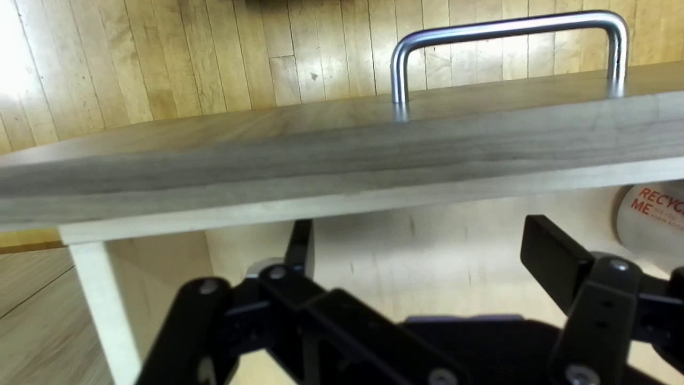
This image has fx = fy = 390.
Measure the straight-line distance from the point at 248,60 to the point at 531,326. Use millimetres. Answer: Close to 880 millimetres.
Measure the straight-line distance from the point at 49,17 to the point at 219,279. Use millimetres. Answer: Close to 1023 millimetres.
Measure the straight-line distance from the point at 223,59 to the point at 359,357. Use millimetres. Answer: Close to 898 millimetres.
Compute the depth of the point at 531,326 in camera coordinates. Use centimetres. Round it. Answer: Close to 9 centimetres.
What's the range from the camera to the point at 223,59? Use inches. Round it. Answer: Close to 34 inches.
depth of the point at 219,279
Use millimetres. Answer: Roughly 112 millimetres from the viewpoint.
